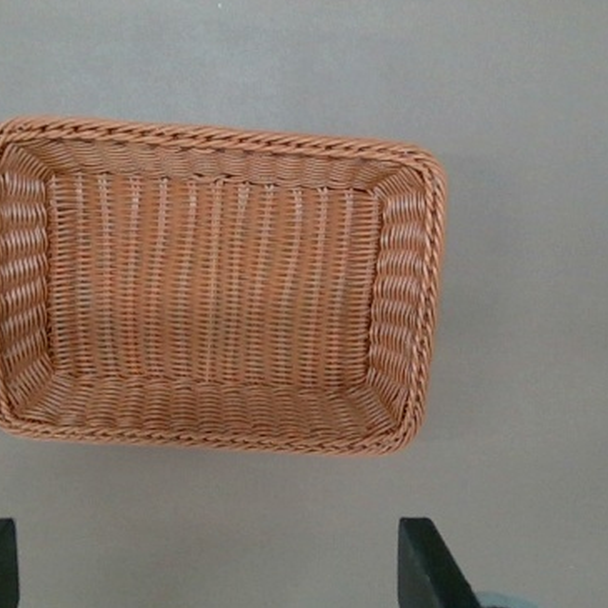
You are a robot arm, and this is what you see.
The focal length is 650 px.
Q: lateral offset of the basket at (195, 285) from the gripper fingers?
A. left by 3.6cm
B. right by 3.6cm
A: A.
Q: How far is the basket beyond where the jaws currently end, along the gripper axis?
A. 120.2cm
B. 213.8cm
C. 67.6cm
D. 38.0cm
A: D.
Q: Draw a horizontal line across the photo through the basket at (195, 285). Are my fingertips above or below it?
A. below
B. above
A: A.
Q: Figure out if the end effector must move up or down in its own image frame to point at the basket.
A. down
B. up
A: B.
